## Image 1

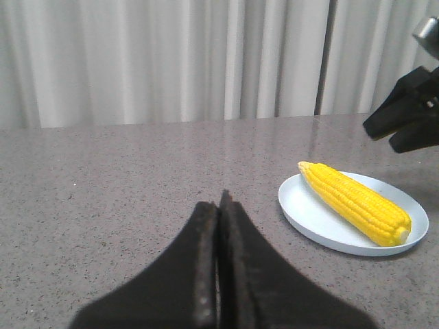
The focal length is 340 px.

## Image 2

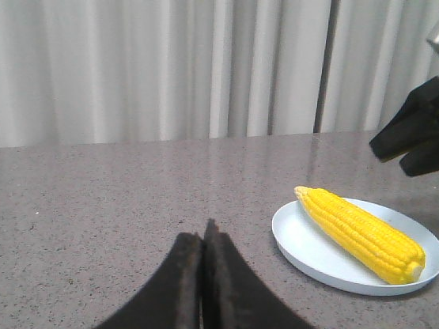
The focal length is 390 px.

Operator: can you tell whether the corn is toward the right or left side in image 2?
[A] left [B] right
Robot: B
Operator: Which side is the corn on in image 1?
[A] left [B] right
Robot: B
